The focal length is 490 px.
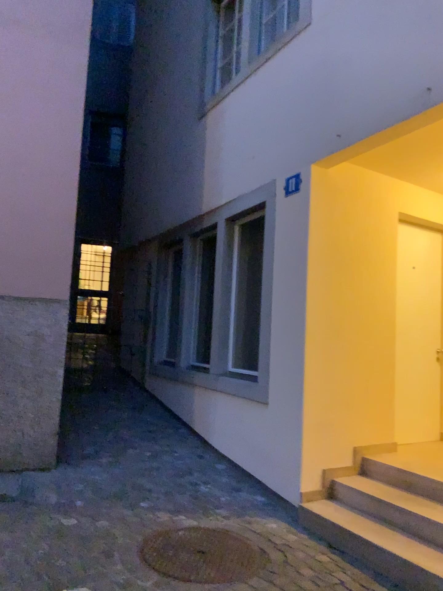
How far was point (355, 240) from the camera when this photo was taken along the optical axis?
13.0 feet

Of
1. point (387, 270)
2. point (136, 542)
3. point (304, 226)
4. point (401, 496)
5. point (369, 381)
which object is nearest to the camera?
point (136, 542)

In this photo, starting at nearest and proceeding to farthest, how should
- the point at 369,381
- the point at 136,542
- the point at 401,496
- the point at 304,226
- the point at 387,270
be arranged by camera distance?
the point at 136,542, the point at 401,496, the point at 304,226, the point at 369,381, the point at 387,270

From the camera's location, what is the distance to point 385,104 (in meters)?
3.06

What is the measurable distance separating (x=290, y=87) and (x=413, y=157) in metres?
1.14

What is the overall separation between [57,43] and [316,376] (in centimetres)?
373

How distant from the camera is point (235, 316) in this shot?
4.73m

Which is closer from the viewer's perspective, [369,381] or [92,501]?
[92,501]

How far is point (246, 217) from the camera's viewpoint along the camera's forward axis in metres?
4.60

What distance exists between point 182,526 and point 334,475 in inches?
47.2

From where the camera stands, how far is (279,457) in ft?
12.1

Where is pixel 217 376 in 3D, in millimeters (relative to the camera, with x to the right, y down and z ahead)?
(-36, 854, 4777)

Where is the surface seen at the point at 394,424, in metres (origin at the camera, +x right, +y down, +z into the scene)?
(1.56, 1.21, 4.37)

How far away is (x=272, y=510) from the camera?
137 inches

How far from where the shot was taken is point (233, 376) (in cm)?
455

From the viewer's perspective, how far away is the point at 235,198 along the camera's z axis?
470 centimetres

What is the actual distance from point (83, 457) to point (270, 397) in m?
1.78

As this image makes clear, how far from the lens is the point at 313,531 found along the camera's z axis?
311 cm

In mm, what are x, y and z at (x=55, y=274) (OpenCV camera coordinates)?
(-1439, -125, 4250)

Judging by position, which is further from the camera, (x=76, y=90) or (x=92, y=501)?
(x=76, y=90)

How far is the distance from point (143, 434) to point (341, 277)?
102 inches

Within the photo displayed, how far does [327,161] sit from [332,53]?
77 centimetres

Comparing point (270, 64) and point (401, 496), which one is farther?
point (270, 64)
